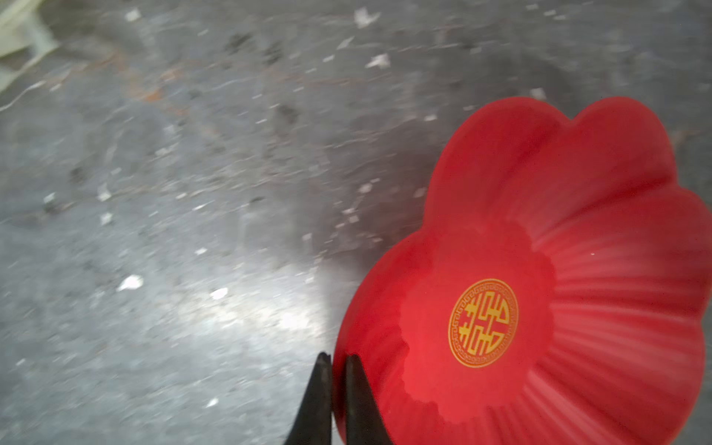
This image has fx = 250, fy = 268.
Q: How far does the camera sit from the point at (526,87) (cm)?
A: 16.8
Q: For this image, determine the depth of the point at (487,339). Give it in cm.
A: 15.6
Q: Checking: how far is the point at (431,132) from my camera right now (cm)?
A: 16.4
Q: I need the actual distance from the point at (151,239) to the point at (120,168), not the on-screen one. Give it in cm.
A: 4.2
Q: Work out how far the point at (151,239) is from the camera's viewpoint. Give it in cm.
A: 15.2
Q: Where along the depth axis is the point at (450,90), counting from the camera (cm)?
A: 16.3
